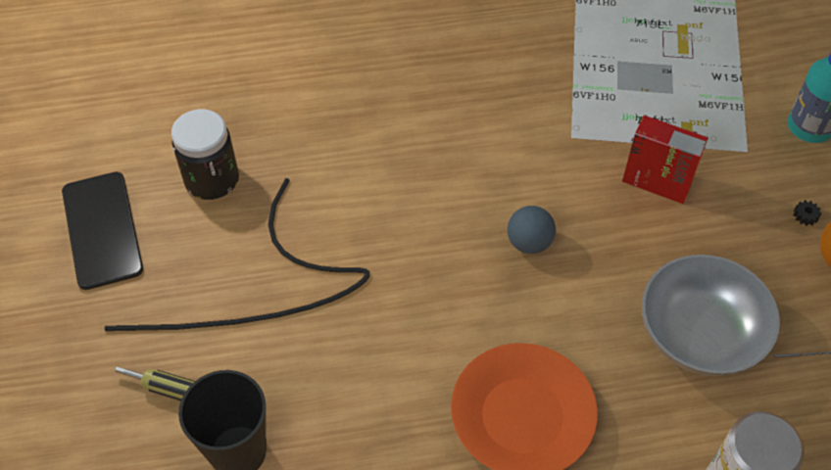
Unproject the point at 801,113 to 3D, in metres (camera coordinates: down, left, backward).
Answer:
(-0.144, -0.456, -1.262)

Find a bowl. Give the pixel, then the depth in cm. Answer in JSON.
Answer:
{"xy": [709, 315], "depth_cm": 114.9}

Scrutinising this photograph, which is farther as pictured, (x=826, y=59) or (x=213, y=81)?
(x=213, y=81)

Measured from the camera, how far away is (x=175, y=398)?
108.9 cm

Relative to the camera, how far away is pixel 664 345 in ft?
3.679

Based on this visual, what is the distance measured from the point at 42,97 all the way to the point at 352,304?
1.621 feet

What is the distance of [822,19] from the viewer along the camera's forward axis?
1398 mm

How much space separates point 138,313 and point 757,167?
2.402 ft

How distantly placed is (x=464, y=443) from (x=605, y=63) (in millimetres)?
556

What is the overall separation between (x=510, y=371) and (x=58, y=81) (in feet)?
2.240

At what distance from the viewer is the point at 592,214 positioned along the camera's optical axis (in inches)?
48.32

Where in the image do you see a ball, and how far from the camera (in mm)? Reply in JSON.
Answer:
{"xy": [531, 229], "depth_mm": 1157}

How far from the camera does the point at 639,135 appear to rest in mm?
1177

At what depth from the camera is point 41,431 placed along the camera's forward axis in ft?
3.553

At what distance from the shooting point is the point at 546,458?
3.455 ft

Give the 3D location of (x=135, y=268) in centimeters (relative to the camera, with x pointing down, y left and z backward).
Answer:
(3.7, 30.9, -118.0)

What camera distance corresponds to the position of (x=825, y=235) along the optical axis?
3.805 feet

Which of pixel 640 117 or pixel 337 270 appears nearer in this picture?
pixel 337 270

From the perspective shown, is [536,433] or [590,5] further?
[590,5]
